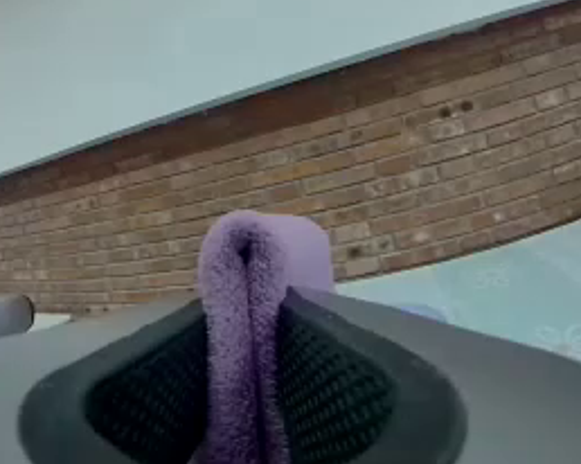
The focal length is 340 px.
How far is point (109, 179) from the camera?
4.078 feet

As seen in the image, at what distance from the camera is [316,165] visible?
1.074 m

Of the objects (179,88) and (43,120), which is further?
(43,120)

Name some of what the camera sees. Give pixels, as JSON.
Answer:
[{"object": "cloth", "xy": [244, 417]}]

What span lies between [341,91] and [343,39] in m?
0.188

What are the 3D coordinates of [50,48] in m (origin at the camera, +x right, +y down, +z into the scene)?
(-0.972, -0.682, 1.032)

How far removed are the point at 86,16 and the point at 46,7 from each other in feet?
0.907

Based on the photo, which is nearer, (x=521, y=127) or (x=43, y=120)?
(x=521, y=127)

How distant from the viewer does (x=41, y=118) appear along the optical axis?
1.106m

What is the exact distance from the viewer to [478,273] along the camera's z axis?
891 millimetres

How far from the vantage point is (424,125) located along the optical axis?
0.983 meters

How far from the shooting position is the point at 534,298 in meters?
0.697

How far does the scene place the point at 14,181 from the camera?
1.375 m

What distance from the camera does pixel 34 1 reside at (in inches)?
39.44

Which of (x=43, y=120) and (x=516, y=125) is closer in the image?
(x=516, y=125)

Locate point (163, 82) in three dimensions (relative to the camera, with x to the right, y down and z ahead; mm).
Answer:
(-411, -466, 971)

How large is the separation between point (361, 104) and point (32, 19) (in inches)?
56.09

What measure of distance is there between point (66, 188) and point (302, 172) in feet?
3.381
